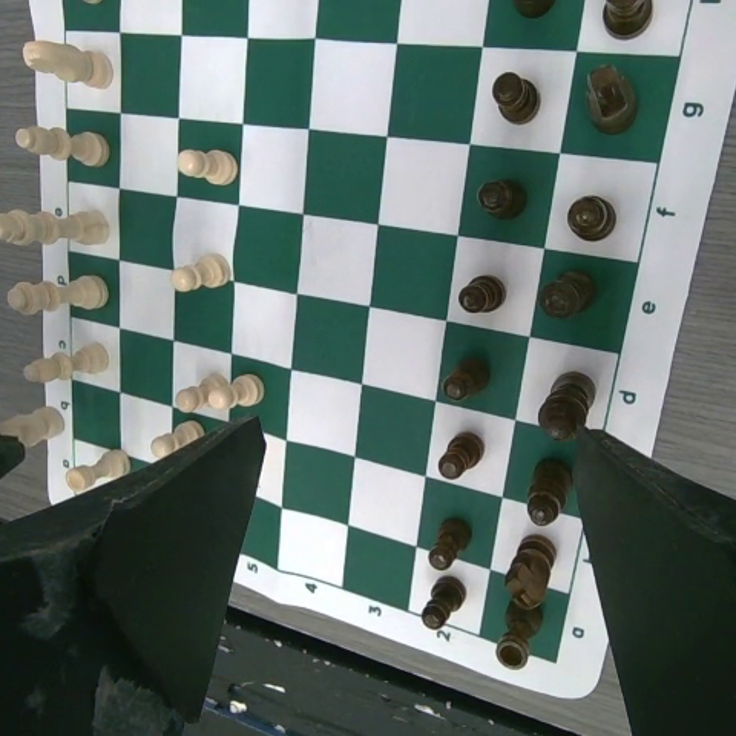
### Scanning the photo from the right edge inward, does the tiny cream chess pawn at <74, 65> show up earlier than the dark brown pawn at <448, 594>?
no

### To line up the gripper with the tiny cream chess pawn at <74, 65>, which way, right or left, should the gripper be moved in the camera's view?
left

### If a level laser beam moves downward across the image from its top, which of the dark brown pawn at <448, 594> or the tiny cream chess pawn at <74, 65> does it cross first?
the tiny cream chess pawn

